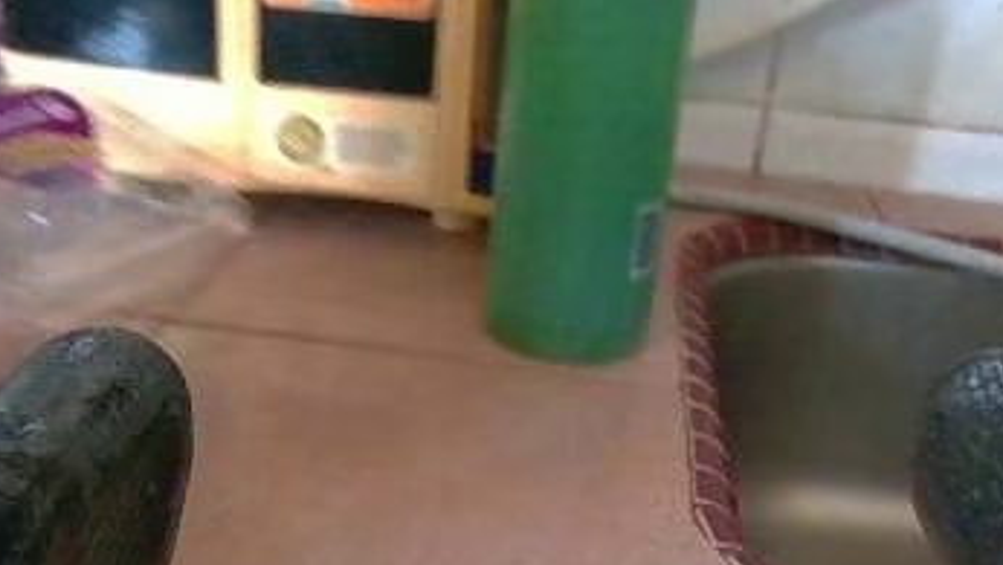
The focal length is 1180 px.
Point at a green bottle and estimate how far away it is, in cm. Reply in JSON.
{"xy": [592, 105], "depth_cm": 35.2}
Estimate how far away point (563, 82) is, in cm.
35.1
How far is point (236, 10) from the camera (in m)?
0.431
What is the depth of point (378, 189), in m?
0.451
